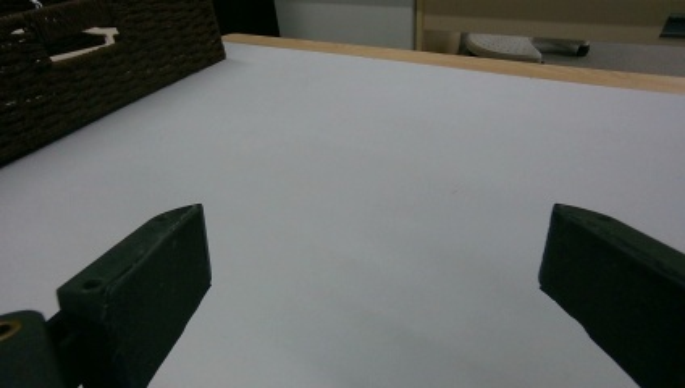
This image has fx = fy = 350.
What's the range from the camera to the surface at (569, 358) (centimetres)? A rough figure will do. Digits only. 16
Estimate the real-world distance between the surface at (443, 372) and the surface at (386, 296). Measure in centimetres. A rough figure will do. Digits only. 5
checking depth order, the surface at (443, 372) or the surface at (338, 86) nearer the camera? surface at (443, 372)
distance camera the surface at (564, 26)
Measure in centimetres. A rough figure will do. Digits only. 120
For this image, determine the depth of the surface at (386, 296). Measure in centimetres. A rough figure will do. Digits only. 20
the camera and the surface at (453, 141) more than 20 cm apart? Yes
